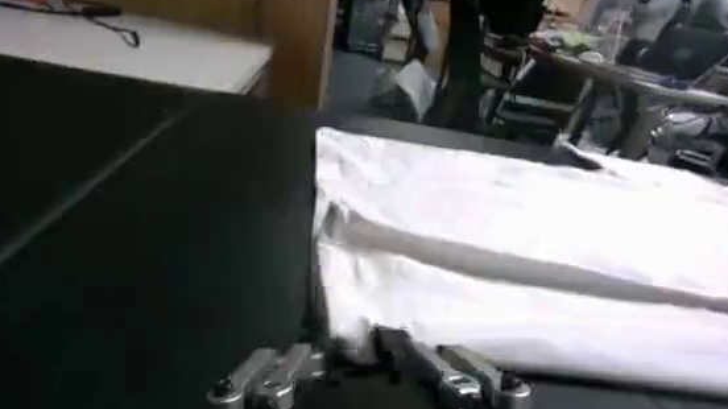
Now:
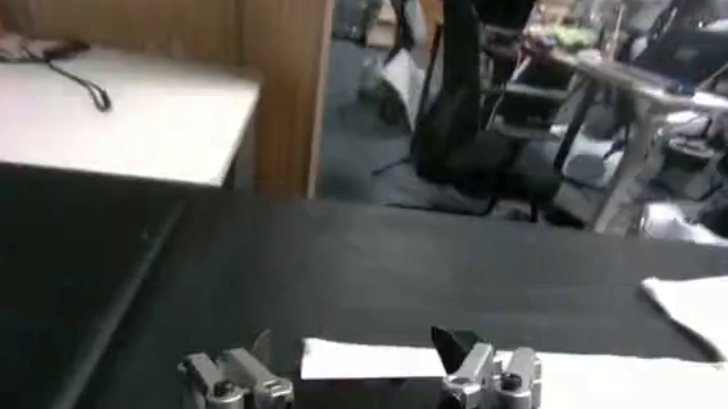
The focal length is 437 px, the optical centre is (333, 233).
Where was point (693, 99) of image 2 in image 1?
[685, 92]
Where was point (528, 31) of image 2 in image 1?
[534, 35]
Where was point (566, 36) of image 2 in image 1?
[570, 39]
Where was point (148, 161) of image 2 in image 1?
[169, 78]
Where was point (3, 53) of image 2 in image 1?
[47, 7]
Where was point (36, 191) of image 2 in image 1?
[75, 79]
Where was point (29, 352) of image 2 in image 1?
[69, 153]
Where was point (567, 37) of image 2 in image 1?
[571, 40]
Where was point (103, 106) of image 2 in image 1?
[133, 43]
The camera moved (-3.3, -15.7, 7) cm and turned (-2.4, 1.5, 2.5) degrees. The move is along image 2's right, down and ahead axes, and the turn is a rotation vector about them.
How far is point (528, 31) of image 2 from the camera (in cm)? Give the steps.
In image 1: (534, 35)
Lens distortion: small
With the camera's turn undone = (534, 35) rotated by (2.4, -1.5, -2.5) degrees = (515, 6)
Shift in y = 6 - 31 = -25 px
Pixels from centre = 6 - 233 = -227 px
Depth = (focal length · move down - pixels from centre · move ahead) / shift = (437 · (-15.7) - (-227) · 7) / (-25) = (-6860.9 - (-1589)) / (-25) = -5271.9 / (-25) = 210.9 cm
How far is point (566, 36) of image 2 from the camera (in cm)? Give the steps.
In image 1: (570, 39)
Lens distortion: small
With the camera's turn undone = (570, 39) rotated by (2.4, -1.5, -2.5) degrees = (551, 9)
Shift in y = 9 - 36 = -27 px
Pixels from centre = 9 - 233 = -224 px
Depth = (focal length · move down - pixels from centre · move ahead) / shift = (437 · (-15.7) - (-224) · 7) / (-27) = (-6860.9 - (-1568)) / (-27) = -5292.9 / (-27) = 196.0 cm
